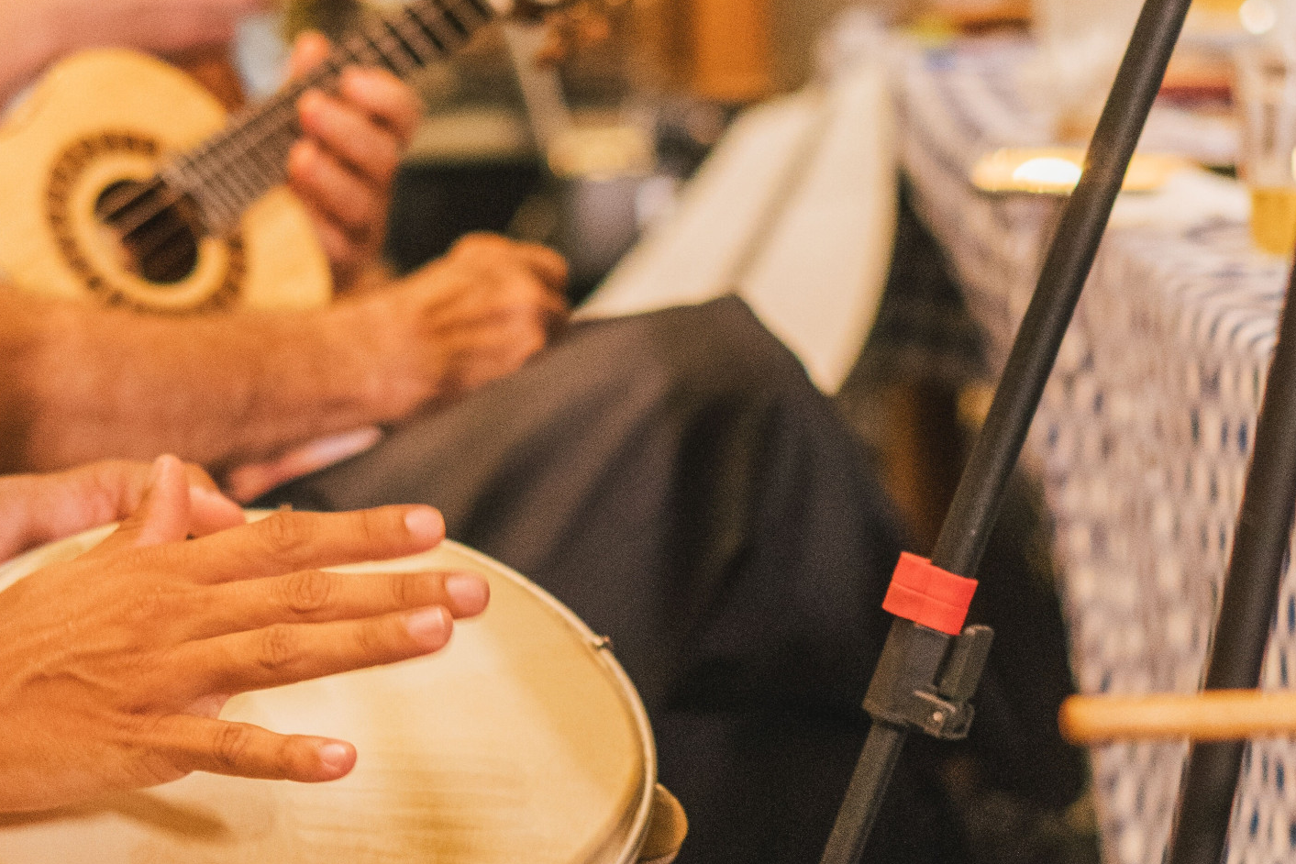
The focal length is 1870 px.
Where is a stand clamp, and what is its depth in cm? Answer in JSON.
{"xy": [928, 653], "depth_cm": 61.5}
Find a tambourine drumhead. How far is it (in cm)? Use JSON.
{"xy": [360, 847], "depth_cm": 68.9}
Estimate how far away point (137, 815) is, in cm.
69.4
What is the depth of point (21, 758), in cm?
65.4
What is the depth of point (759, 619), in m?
0.885
